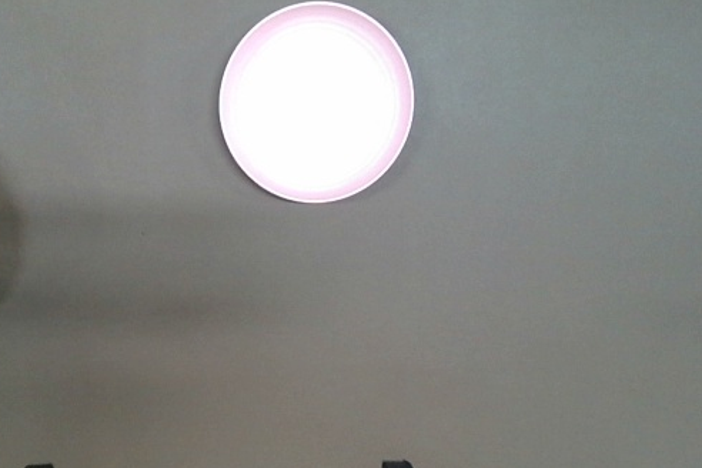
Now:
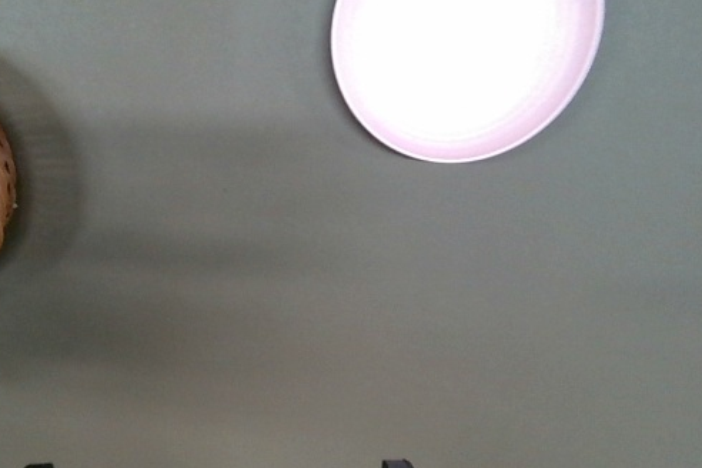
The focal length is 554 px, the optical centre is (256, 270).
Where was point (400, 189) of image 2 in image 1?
[284, 226]
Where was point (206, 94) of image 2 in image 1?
[123, 157]
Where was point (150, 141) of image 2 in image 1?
[78, 196]
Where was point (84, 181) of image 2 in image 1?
[22, 232]
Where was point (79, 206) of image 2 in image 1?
[17, 253]
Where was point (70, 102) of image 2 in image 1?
[9, 166]
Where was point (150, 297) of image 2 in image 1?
[82, 329]
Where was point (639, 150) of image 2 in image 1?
[459, 188]
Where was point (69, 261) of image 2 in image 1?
[9, 302]
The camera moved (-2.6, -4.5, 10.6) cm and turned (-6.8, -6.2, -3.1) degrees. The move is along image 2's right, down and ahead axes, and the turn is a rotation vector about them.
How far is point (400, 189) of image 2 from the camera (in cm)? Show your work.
In image 1: (284, 226)
Lens distortion: small
With the camera's turn undone = (284, 226) rotated by (6.8, 6.2, 3.1) degrees = (350, 161)
Shift in x = 350 - 400 = -50 px
Pixels from centre = 350 - 256 = 94 px
Depth = (focal length * move right - pixels from centre * move ahead) / shift = (554 * (-2.6) - 94 * 10.6) / (-50) = (-1440.4 - 996.4) / (-50) = -2436.8 / (-50) = 48.7 cm
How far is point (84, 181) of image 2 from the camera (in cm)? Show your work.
In image 1: (22, 232)
Lens distortion: small
With the camera's turn undone = (22, 232) rotated by (6.8, 6.2, 3.1) degrees = (91, 157)
Shift in y = 157 - 181 = -24 px
Pixels from centre = 157 - 270 = -113 px
Depth = (focal length * move down - pixels from centre * move ahead) / shift = (554 * (-4.5) - (-113) * 10.6) / (-24) = (-2493 - (-1197.8)) / (-24) = -1295.2 / (-24) = 54.0 cm
